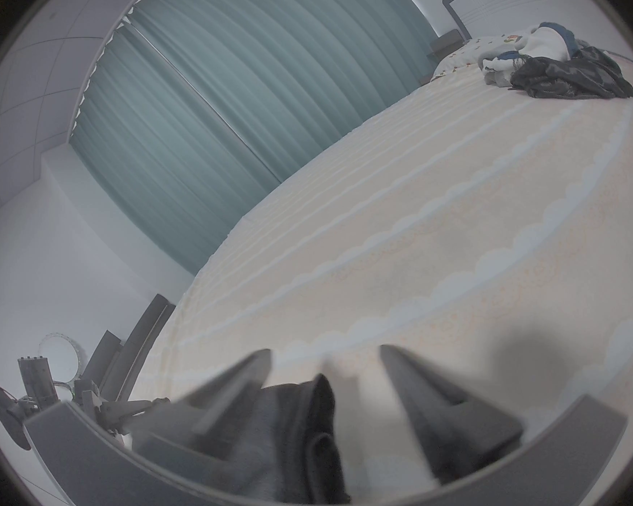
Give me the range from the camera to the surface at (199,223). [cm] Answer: about 166.9 cm
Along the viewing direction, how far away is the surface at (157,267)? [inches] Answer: about 67.5 in
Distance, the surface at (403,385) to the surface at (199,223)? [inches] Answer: about 80.1 in
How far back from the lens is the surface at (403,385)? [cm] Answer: about 6.2 cm
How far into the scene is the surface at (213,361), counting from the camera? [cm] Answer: about 19.4 cm
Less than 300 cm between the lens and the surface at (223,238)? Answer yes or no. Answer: yes
